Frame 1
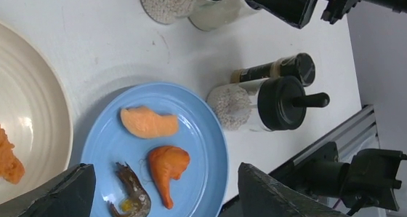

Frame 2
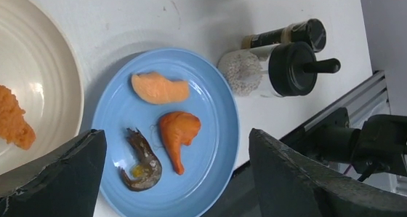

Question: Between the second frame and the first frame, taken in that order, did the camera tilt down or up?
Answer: up

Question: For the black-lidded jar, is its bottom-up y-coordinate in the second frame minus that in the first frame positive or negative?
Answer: positive

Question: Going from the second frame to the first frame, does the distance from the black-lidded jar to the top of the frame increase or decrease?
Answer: increase

